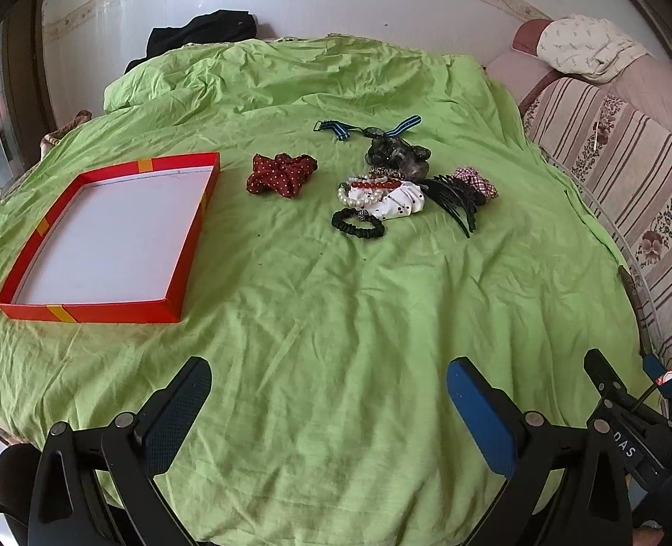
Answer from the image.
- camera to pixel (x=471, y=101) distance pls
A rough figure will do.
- ~49 cm
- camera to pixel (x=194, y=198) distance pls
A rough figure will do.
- ~30 cm
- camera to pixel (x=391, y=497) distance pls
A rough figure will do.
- ~13 cm
